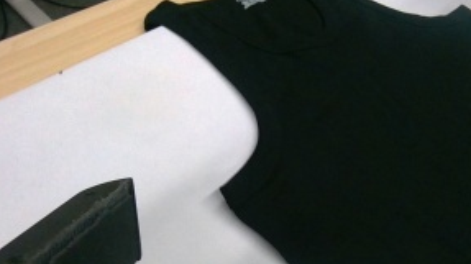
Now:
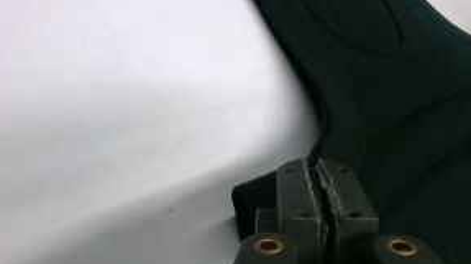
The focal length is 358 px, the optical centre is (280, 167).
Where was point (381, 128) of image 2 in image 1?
[400, 170]
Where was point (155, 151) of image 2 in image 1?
[252, 253]
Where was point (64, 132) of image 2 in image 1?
[203, 260]
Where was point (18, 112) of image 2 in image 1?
[179, 258]
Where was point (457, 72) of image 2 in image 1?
[464, 79]
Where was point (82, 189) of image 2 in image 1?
out of view
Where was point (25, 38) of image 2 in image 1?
[165, 212]
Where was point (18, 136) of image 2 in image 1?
out of view
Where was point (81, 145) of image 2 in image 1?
out of view
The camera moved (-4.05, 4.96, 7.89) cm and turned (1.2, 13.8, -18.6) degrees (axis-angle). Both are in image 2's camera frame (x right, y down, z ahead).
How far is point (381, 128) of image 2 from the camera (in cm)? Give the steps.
Same point in image 1: (400, 170)
Lens distortion: small
With the camera's turn undone = (400, 170) rotated by (-1.2, -13.8, 18.6) degrees = (303, 200)
Parallax in x = 303 − 381 = -78 px
Pixels from centre = 303 − 280 = 23 px
Depth = (focal length × move right − pixels from centre × move ahead) / parallax = (358 × (-4.05) − 23 × 7.89) / (-78) = (-1449.9 − 181.47) / (-78) = -1631.37 / (-78) = 20.9 cm
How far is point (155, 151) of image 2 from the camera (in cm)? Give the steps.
Same point in image 1: (252, 253)
Lens distortion: small
With the camera's turn undone = (252, 253) rotated by (-1.2, -13.8, 18.6) degrees = (133, 237)
Parallax in y = 237 − 151 = 86 px
Pixels from centre = 237 − 167 = 70 px
Depth = (focal length × move down − pixels from centre × move ahead) / parallax = (358 × 4.96 − 70 × 7.89) / 86 = (1775.68 − 552.3) / 86 = 1223.38 / 86 = 14.2 cm
